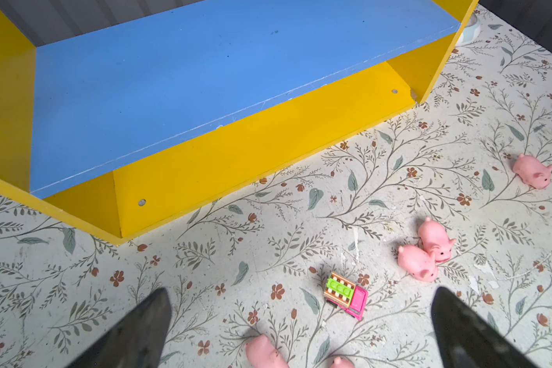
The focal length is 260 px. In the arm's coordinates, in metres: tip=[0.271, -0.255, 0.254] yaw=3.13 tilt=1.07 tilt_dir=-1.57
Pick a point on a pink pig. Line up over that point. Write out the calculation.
Pink pig: at (267, 361)
Going straight down, the gripper lands at: (302, 332)
Error right in the picture ≈ -0.036 m
Error up in the picture ≈ -0.023 m
Picture right, in the arm's axes = (cos(yaw), sin(yaw)) = (cos(3.13), sin(3.13)) = (-1.000, 0.012)
Picture up, in the arm's axes = (-sin(yaw), cos(yaw)) = (-0.012, -1.000)
Move = error right × picture right + error up × picture up = -0.036 × (-1.000, 0.012) + (-0.023) × (-0.012, -1.000) = (0.036, 0.023) m
Goal = tip + move = (0.271, -0.255) + (0.036, 0.023) = (0.307, -0.232) m
Distance to move = √(0.036² + 0.023²) = 0.043 m
Lined up before the move (within 0.02 m)? 0.043 ≥ 0.02, so no
